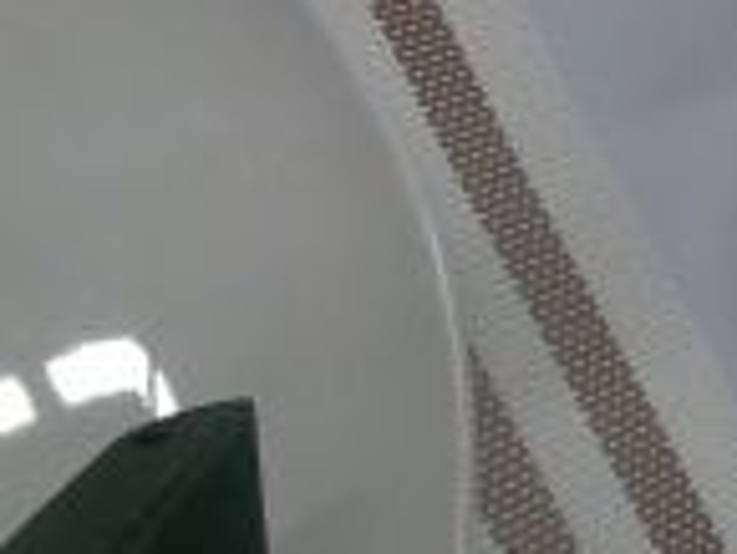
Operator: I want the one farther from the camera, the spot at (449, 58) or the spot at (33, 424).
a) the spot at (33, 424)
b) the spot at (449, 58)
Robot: b)
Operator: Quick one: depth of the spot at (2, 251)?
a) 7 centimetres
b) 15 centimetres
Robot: b)
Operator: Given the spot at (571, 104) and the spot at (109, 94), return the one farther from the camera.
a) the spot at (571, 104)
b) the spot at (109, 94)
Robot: a)
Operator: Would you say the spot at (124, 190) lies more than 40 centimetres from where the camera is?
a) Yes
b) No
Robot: b)
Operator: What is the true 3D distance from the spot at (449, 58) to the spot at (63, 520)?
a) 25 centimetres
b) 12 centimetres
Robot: b)
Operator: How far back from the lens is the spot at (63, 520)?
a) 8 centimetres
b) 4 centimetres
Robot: a)
